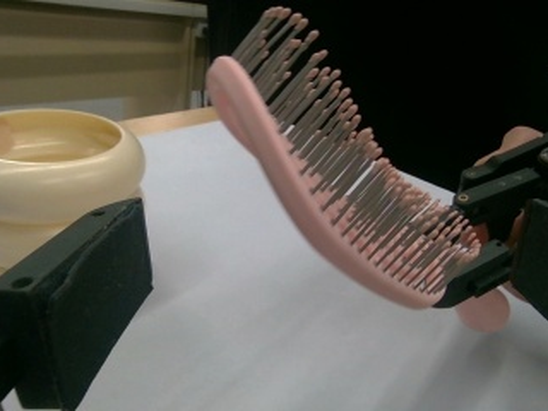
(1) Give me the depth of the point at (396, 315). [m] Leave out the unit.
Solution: 0.280
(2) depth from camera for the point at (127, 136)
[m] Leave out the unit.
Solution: 0.234
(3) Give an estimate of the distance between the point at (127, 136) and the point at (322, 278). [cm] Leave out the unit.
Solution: 18.0
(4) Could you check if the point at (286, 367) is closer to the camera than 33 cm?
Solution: yep
